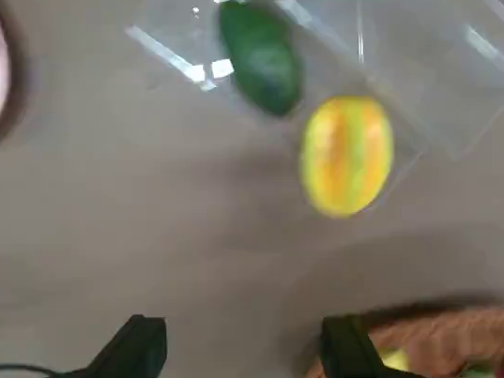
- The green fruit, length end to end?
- around 3.6 in
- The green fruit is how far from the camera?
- Estimated at 10.8 in.
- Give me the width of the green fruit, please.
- roughly 1.9 in
